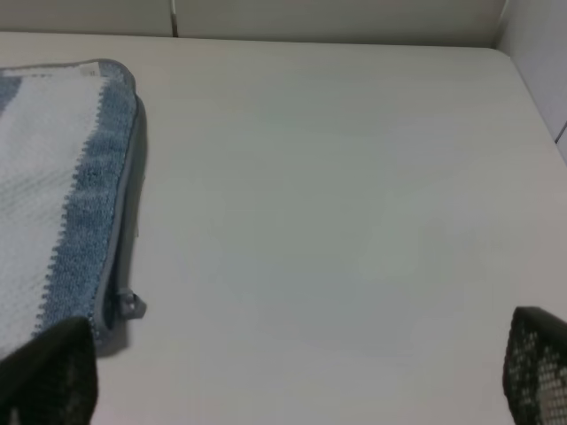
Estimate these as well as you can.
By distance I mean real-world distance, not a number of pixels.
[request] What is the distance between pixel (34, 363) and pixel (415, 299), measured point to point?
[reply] roughly 14.8 in
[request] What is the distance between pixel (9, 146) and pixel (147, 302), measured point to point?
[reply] roughly 8.3 in
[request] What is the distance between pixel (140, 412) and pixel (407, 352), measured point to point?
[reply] roughly 7.7 in
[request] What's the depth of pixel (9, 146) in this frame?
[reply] The depth is 19.6 in.
